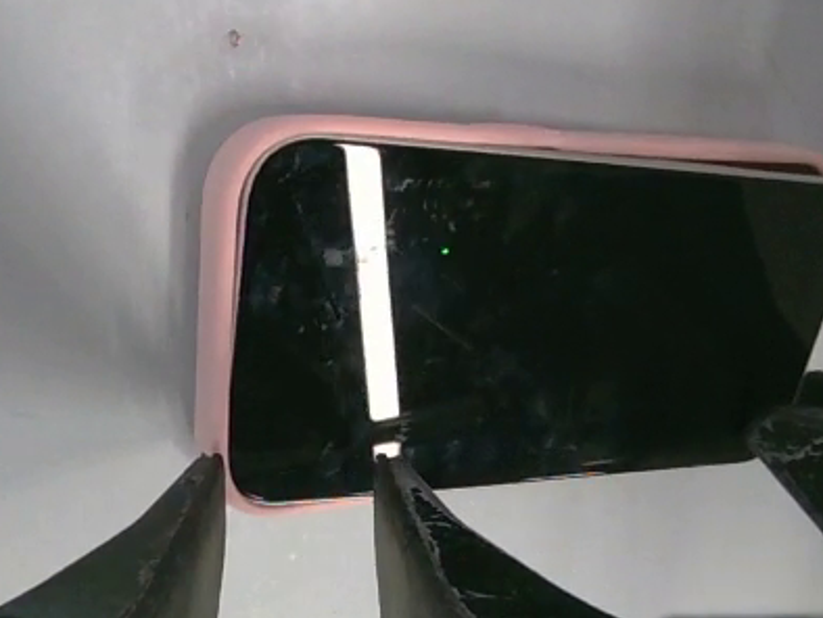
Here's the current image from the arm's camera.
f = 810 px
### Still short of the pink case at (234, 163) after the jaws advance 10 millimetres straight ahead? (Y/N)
Y

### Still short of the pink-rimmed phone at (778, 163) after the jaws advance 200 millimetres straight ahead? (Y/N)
N

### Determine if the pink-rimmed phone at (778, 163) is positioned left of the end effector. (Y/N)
N

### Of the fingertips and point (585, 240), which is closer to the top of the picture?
point (585, 240)

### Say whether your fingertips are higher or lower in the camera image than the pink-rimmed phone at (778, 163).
lower

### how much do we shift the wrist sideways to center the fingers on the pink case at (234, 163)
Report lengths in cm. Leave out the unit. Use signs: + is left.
1.0

